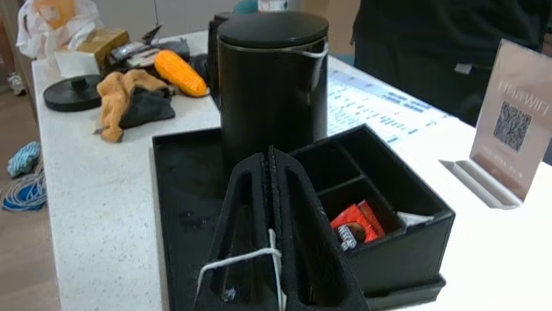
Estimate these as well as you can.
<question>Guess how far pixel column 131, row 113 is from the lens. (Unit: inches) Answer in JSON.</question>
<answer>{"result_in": 27.3}</answer>
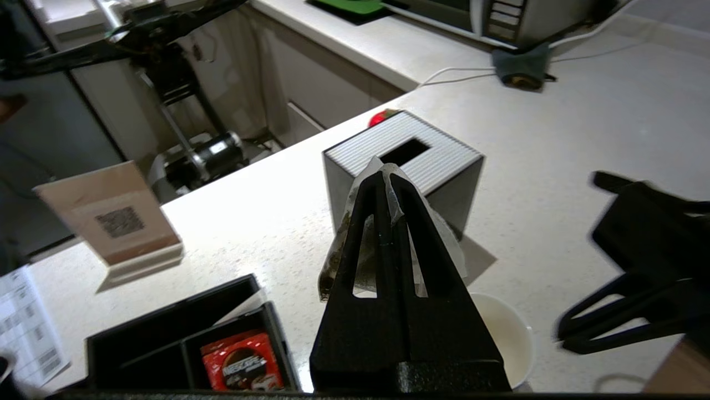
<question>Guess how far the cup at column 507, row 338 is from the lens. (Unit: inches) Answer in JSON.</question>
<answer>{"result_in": 13.4}</answer>
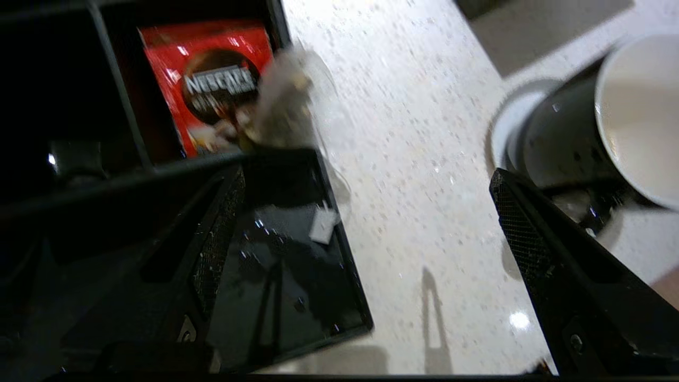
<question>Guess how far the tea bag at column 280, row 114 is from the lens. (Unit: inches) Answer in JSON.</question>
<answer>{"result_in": 6.2}</answer>
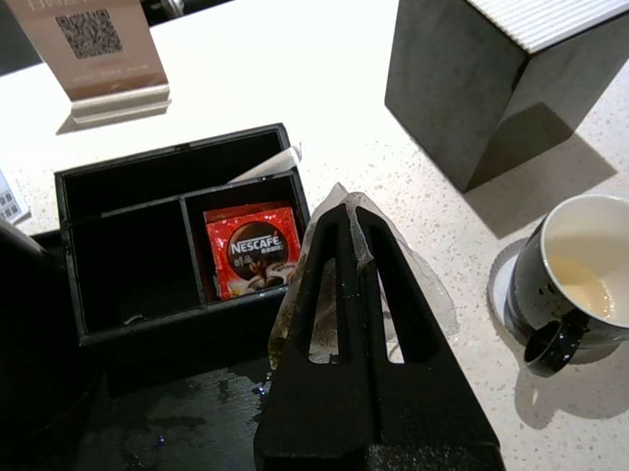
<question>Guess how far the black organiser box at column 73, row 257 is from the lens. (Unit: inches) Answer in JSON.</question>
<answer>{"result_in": 11.9}</answer>
